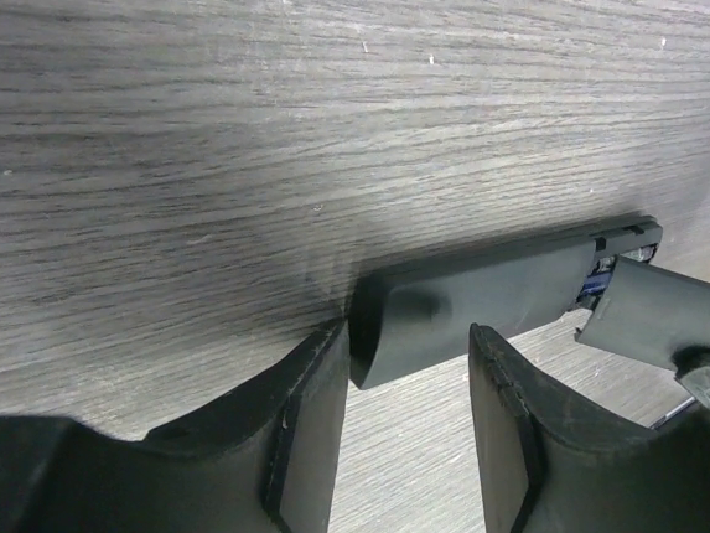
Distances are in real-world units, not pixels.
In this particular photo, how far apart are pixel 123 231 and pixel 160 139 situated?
0.75 inches

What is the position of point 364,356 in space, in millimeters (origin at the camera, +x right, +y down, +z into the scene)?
(3, 25, 151)

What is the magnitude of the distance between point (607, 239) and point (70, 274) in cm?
16.4

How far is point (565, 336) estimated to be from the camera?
0.24 meters

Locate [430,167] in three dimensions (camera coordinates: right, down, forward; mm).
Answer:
(20, -26, 139)

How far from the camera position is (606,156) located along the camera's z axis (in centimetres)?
18.1

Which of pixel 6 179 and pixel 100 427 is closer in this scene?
pixel 6 179

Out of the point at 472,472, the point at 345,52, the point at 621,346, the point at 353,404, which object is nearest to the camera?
the point at 345,52

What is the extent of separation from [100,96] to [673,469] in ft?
0.31

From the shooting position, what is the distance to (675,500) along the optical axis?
0.114 feet

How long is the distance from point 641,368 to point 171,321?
31.8 centimetres

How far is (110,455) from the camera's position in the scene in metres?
0.04

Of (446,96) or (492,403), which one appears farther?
(446,96)

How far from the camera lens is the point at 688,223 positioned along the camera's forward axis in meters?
0.25

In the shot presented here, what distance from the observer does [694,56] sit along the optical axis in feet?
0.58

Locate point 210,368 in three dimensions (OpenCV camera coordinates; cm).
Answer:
(-3.5, 2.5, 13.5)

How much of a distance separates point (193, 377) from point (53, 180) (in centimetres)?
5.8

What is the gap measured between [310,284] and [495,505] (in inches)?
2.70

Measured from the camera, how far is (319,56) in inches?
4.19

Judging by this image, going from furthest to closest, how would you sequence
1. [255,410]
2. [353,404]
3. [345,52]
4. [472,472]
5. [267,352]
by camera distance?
[472,472], [353,404], [267,352], [345,52], [255,410]

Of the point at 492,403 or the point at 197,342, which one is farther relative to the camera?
the point at 197,342

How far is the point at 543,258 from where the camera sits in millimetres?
168

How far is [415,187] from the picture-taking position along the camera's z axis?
0.457 feet
